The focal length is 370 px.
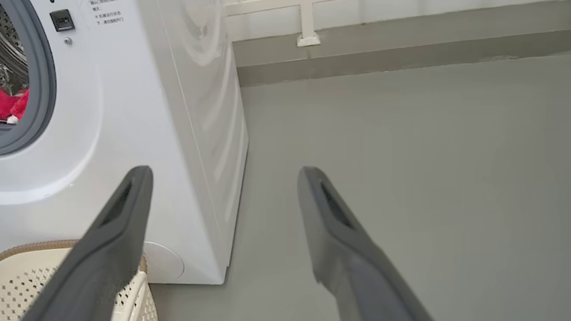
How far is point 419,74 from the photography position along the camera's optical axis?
1.213 m

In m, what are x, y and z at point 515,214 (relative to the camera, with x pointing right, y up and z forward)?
(0.400, -0.096, 0.728)

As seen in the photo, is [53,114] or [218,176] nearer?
[53,114]

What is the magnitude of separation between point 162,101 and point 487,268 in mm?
565

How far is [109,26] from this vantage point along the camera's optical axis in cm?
34.8

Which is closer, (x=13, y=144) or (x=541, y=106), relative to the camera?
(x=13, y=144)

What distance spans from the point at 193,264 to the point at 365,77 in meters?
0.890

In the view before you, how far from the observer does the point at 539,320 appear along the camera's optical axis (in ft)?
1.868

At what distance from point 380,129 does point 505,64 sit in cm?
49.8

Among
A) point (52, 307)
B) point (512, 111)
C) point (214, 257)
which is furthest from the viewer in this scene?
point (512, 111)

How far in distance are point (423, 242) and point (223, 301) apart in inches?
14.24

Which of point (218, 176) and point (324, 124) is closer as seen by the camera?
point (218, 176)

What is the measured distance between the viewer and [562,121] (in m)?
0.937

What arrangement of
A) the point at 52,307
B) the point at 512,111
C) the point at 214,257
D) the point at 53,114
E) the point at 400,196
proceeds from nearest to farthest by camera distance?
the point at 52,307 → the point at 53,114 → the point at 214,257 → the point at 400,196 → the point at 512,111

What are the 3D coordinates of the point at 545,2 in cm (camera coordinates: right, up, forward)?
(86.8, 53.4, 137.1)

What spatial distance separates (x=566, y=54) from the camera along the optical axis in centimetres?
119.9

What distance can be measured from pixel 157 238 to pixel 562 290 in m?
0.597

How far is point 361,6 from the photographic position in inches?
55.25

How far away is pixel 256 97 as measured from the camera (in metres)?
1.228

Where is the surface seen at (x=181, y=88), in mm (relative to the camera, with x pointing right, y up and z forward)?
(-132, 91, 454)

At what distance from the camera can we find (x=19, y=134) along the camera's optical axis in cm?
45.0

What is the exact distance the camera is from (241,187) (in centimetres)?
85.4

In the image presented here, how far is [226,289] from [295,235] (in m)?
0.171
